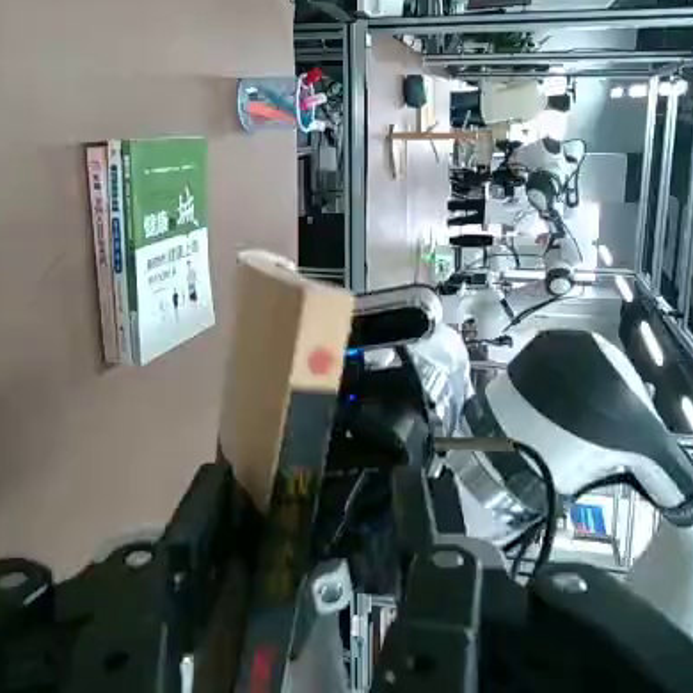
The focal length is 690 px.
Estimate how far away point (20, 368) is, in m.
0.608
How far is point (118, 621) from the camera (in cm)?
8.8
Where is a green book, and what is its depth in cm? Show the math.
Location: (162, 169)
Edges: (161, 139), (172, 347)
Span in the image = sqrt((172 - 161)^2 + (347 - 139)^2) = 208 px
True span: about 23.5 cm
Distance = focal length * true span / span in the image = 690 * 23.5 / 208 = 78.0 cm
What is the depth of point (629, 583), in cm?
51.1
